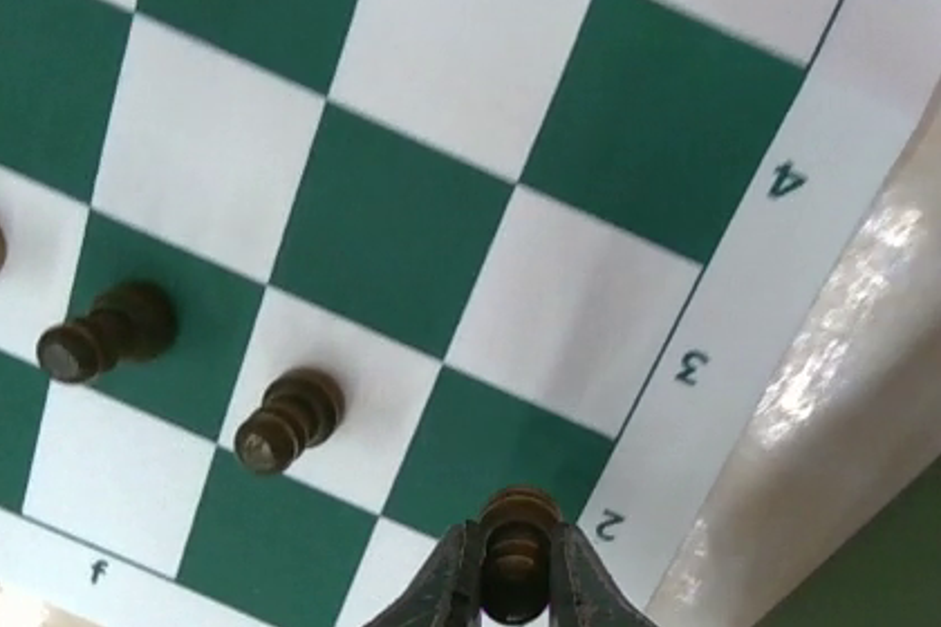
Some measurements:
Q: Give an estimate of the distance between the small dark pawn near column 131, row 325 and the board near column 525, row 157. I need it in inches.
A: 3.1 inches
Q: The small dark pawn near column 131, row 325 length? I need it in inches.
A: 1.1 inches
